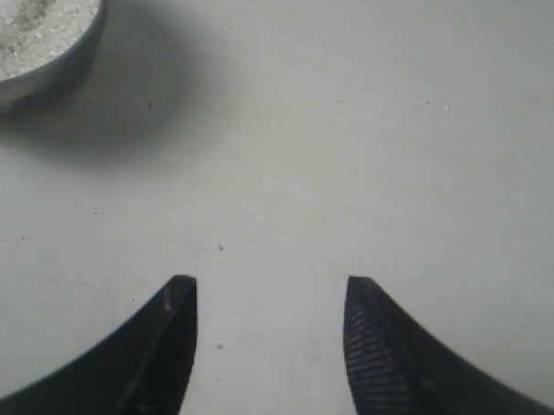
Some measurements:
Query: Tell me: the spot at (129,373) or the spot at (304,404), which is nearer the camera?
Result: the spot at (129,373)
Query: Estimate the camera's range to the spot at (61,35).
Result: 22.5 centimeters
Query: Now find how far the spot at (61,35) is from the spot at (470,254).
Result: 30.0 centimeters
Query: Please report the distance between the lens and the spot at (353,272).
Result: 30.0 centimeters
Query: I want to know how far the spot at (353,151) is from the camera.
Result: 32.8 centimeters
